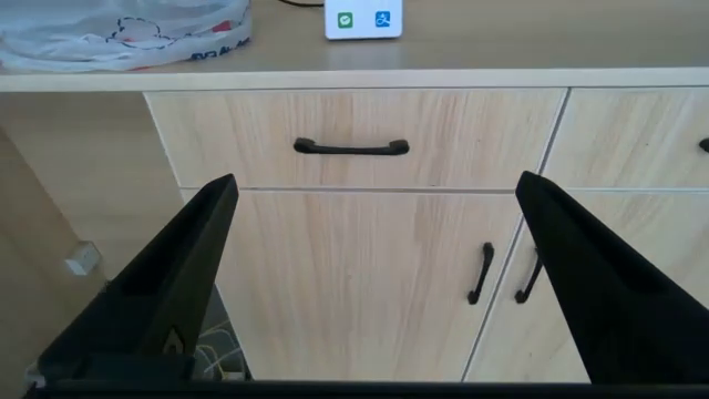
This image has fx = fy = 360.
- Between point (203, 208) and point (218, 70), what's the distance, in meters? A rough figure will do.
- Around 0.33 meters.
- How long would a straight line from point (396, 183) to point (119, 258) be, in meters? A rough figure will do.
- Around 1.21 meters.
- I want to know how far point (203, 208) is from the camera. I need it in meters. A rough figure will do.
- Around 0.10 meters.
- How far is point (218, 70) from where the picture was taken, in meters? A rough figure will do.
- Around 0.38 meters.
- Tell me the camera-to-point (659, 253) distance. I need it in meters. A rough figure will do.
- Around 0.54 meters.
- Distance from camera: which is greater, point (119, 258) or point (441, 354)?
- Point (119, 258).
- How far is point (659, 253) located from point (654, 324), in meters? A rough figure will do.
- Around 0.62 meters.
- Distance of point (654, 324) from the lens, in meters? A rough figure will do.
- Around 0.07 meters.
